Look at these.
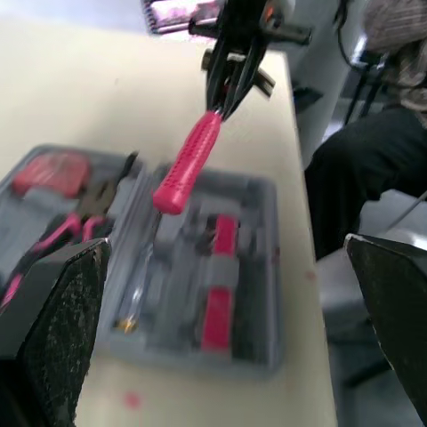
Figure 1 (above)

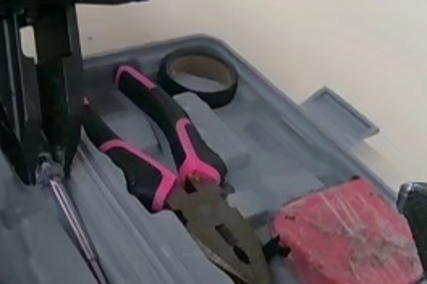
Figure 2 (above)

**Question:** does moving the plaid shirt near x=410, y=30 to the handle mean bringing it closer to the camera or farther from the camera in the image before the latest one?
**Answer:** closer

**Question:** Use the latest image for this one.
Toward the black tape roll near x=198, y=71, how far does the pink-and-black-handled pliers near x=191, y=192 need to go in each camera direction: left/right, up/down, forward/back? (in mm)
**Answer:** 12 millimeters to the right / 65 millimeters up / 75 millimeters forward

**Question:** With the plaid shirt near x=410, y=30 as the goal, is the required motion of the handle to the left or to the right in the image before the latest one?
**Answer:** right

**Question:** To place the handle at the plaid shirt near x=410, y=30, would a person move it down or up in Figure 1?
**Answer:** up

